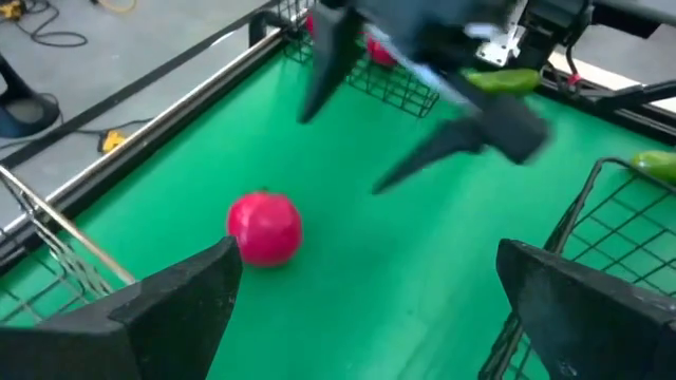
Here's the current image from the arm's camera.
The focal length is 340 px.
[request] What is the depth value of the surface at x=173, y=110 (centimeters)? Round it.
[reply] 41 cm
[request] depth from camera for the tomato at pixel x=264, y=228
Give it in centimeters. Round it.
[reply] 28 cm
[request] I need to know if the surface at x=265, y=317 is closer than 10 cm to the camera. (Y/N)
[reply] N
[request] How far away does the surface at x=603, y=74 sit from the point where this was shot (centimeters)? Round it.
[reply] 65 cm
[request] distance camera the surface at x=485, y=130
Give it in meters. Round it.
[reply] 0.19 m
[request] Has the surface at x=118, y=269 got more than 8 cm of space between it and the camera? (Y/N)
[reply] Y
